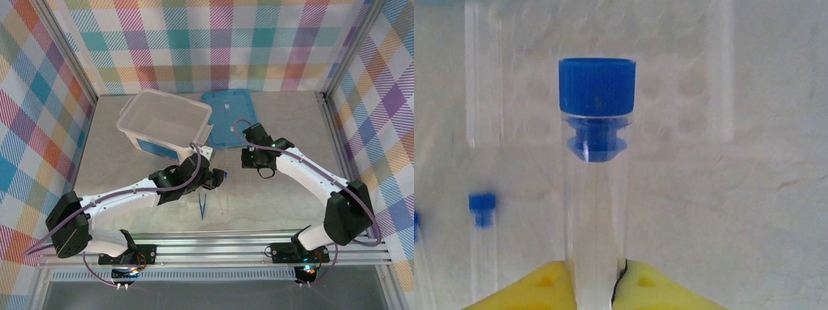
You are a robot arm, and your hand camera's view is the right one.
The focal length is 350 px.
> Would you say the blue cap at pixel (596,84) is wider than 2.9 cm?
No.
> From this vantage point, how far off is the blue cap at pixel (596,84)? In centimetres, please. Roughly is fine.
7 cm.
